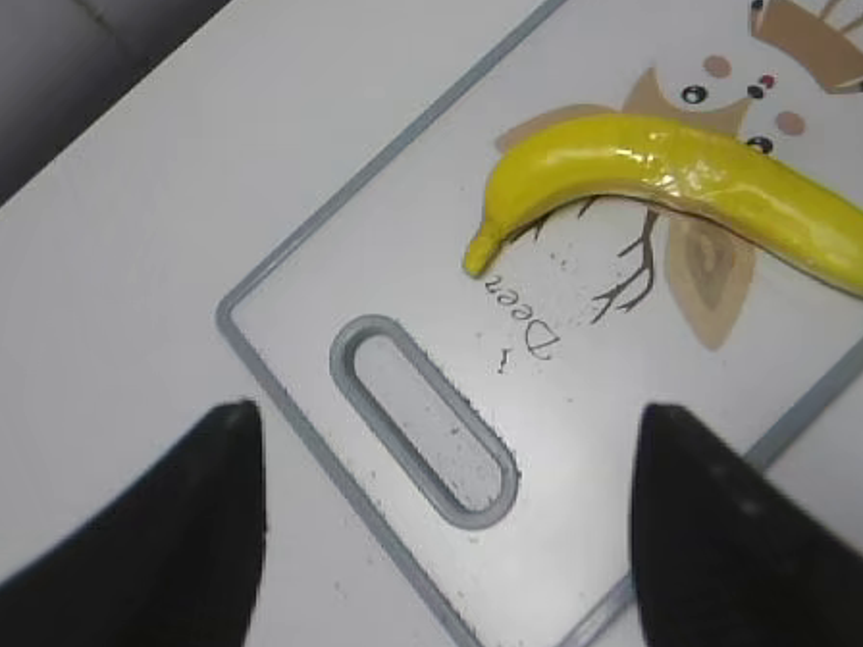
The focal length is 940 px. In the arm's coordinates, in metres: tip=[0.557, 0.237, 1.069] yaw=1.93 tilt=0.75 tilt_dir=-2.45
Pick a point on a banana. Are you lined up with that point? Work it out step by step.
Banana: at (657, 160)
Going straight down, the gripper lands at: (647, 542)
Error right in the picture: about 0.018 m
Error up in the picture: about 0.152 m
Picture right, in the arm's axes = (cos(yaw), sin(yaw)) = (cos(1.93), sin(1.93)) = (-0.352, 0.936)
Picture up, in the arm's axes = (-sin(yaw), cos(yaw)) = (-0.936, -0.352)
Move = error right * picture right + error up * picture up = 0.018 * (-0.352, 0.936) + 0.152 * (-0.936, -0.352) = (-0.149, -0.037) m
Goal = tip + move = (0.557, 0.237) + (-0.149, -0.037) = (0.408, 0.200) m
Distance to move = sqrt((-0.149)^2 + (-0.037)^2) = 0.154 m
Lined up (within 0.02 m)? 0.154 >= 0.02, so no
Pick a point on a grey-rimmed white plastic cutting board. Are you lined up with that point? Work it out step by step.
Grey-rimmed white plastic cutting board: at (486, 463)
Going straight down, the gripper lands at: (647, 542)
Error right in the picture: about -0.068 m
Error up in the picture: about 0.032 m
Picture right, in the arm's axes = (cos(yaw), sin(yaw)) = (cos(1.93), sin(1.93)) = (-0.352, 0.936)
Picture up, in the arm's axes = (-sin(yaw), cos(yaw)) = (-0.936, -0.352)
Move = error right * picture right + error up * picture up = -0.068 * (-0.352, 0.936) + 0.032 * (-0.936, -0.352) = (-0.006, -0.075) m
Goal = tip + move = (0.557, 0.237) + (-0.006, -0.075) = (0.551, 0.162) m
Distance to move = sqrt((-0.006)^2 + (-0.075)^2) = 0.075 m
Lined up (within 0.02 m)? 0.075 >= 0.02, so no
